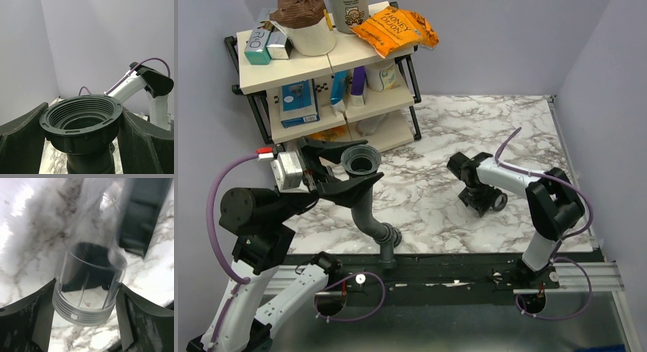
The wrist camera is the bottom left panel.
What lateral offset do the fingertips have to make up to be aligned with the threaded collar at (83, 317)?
Left by 0.001 meters
